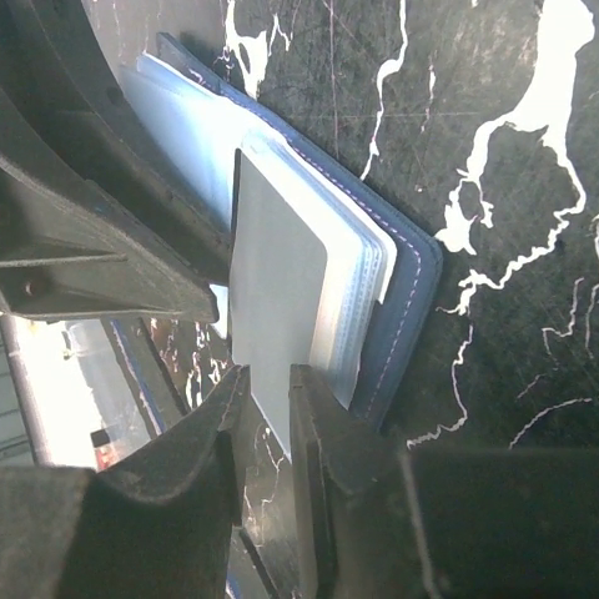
- viewer distance to the dark navy-blue fold-over card holder at pixel x=408, y=301 (millimeters): 118
- lateral gap to the dark navy-blue fold-over card holder at pixel x=408, y=301 (millimeters): 31 to the right
